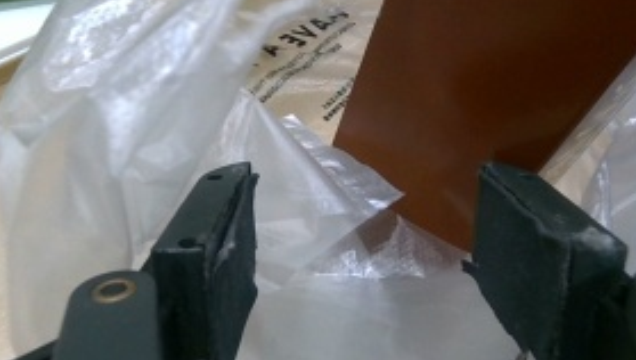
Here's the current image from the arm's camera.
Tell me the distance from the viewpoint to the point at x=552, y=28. About 9.1cm
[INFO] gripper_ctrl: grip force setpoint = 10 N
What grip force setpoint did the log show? The log shows a grip force setpoint of 10 N.
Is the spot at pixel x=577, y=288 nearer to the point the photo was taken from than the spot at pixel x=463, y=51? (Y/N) Y
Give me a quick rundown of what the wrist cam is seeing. Two dark gripper fingers are open over a pile of crumpled clear bags. A flat brown panel or box-like item sits behind them on the right. Some printed lettering shows on the packaging near the top.
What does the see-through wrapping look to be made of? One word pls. Plastic
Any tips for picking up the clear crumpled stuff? Pinch a raised fold and lift slowly, since it's thin and can slip or tear.
